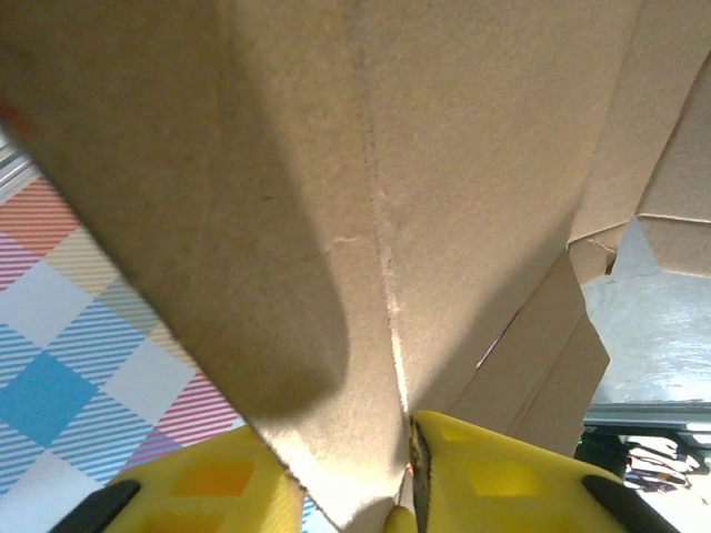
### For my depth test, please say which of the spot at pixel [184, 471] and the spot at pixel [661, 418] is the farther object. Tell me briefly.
The spot at pixel [661, 418] is deeper.

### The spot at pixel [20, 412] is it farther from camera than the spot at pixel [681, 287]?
Yes

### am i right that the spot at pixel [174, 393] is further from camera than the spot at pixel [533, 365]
Yes

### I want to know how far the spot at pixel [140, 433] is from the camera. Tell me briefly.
585 mm from the camera.

